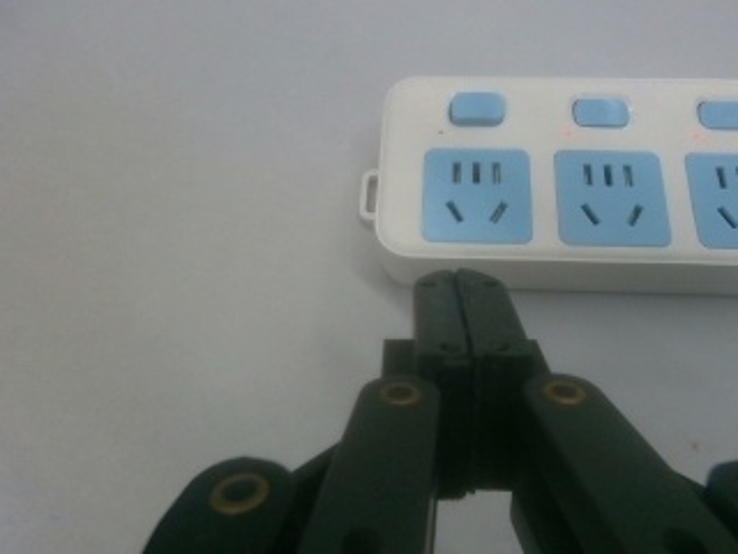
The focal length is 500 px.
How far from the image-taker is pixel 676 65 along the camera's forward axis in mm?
202

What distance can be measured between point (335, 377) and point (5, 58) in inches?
8.45

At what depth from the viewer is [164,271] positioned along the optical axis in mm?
194

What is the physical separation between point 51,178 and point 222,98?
0.08m

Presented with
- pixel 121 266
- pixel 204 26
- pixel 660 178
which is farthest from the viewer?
pixel 204 26

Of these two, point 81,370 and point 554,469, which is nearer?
point 554,469

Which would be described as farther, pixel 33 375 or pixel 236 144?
pixel 236 144

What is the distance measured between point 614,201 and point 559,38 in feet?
0.34

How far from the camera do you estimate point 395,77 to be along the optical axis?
215mm

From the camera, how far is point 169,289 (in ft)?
0.63

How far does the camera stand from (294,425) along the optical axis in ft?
0.55

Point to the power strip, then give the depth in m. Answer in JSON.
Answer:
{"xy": [626, 183], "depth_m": 0.153}

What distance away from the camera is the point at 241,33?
23.2 cm

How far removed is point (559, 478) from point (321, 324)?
12.8cm

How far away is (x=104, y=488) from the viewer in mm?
169

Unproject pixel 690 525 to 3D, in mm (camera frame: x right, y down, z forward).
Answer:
(32, 25, 47)

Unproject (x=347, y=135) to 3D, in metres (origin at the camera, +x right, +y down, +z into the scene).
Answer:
(-0.009, -0.058, 0.207)

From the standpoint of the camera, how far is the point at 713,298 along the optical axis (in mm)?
166
